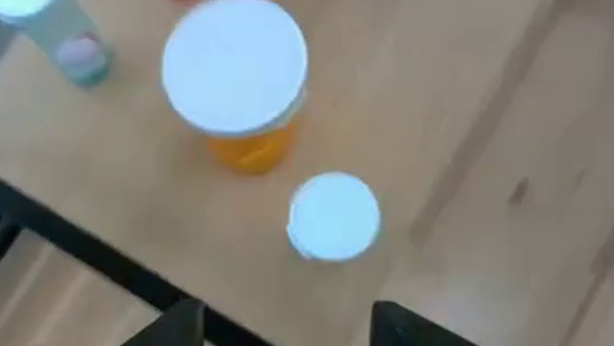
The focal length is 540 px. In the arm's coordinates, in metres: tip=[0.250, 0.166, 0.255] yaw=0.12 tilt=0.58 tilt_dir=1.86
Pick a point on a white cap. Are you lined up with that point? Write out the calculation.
White cap: at (332, 224)
Spot straight below the gripper: (297, 337)
Error right in the image ≈ 0.012 m
Error up in the image ≈ 0.031 m
Image right, in the arm's axes = (cos(yaw), sin(yaw)) = (cos(0.12), sin(0.12)) = (0.993, 0.120)
Image up, in the arm's axes = (-sin(yaw), cos(yaw)) = (-0.120, 0.993)
Move = error right × image right + error up × image up = 0.012 × (0.993, 0.120) + 0.031 × (-0.120, 0.993) = (0.008, 0.032) m
New position = tip + move = (0.250, 0.166) + (0.008, 0.032) = (0.258, 0.198) m
Distance to move = √(0.008² + 0.032²) = 0.033 m
Lined up (within 0.02 m)? 0.033 ≥ 0.02, so no
